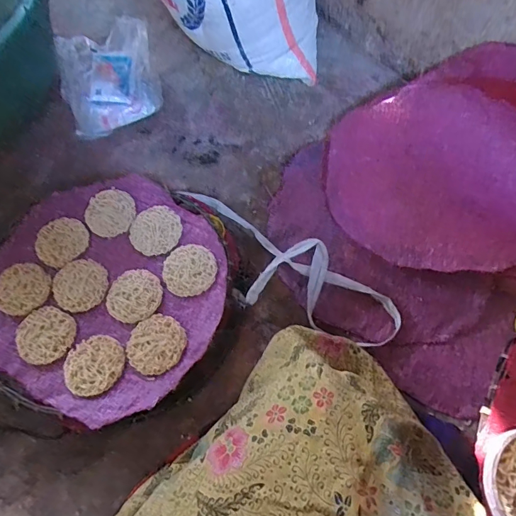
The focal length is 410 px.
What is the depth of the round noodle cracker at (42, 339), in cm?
56.2
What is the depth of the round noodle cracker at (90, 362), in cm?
53.7
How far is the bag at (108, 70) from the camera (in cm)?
76.9
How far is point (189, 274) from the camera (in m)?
0.588
